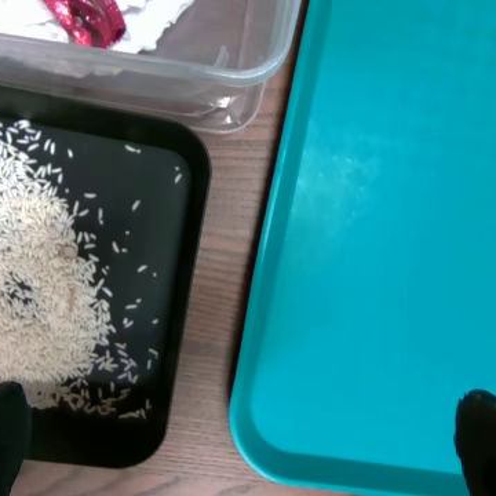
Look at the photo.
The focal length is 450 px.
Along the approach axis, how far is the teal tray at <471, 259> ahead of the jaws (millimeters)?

193 mm

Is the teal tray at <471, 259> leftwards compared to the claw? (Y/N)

N

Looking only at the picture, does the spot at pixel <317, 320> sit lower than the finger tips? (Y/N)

N

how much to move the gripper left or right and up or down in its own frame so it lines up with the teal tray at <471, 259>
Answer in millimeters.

151 mm to the right / 64 mm down

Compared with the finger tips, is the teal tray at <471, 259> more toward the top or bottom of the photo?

top

